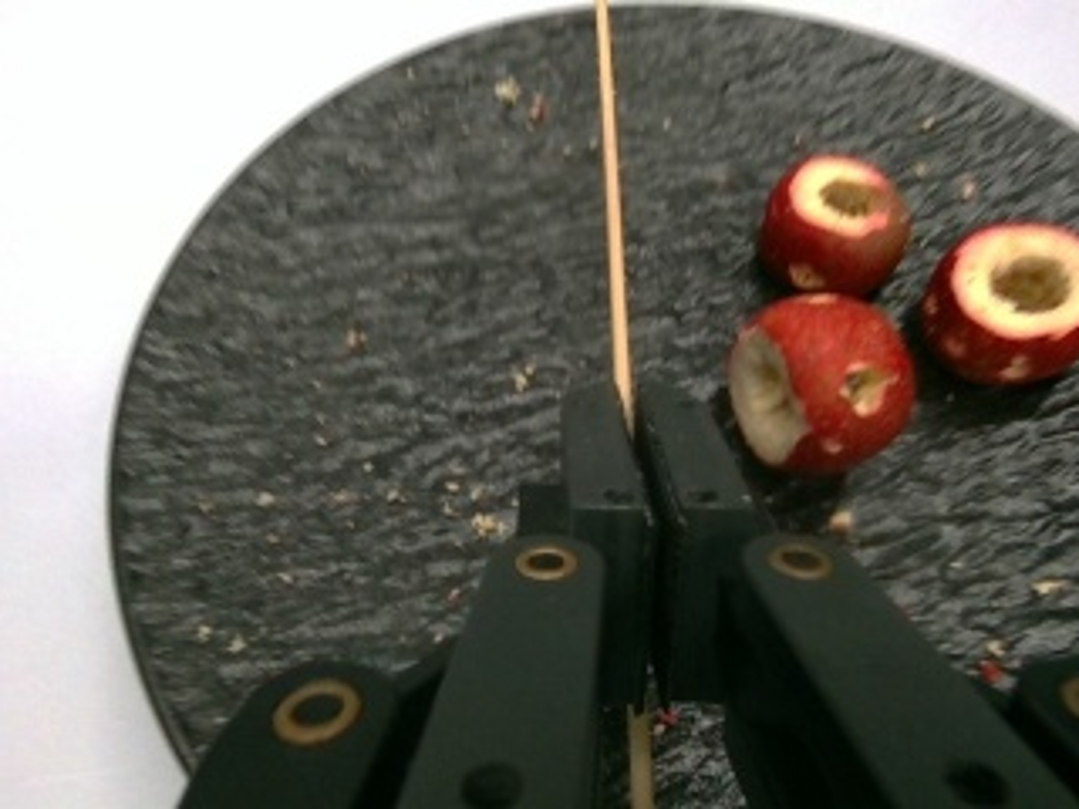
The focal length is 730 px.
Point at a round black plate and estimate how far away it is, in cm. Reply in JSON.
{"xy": [379, 325], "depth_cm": 14.4}
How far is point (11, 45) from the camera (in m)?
0.212
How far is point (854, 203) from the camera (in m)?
0.147
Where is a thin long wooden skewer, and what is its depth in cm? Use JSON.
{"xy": [642, 743], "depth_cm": 8.9}
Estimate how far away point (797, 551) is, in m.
0.072
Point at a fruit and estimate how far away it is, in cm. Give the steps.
Pixel: (821, 362)
Endpoints: (730, 384), (912, 384)
Span in the image = 912 - 730 = 182 px
Real span ≈ 3.0 cm
Depth = focal length × real span / span in the image = 730 × 3.0 / 182 = 12.0 cm
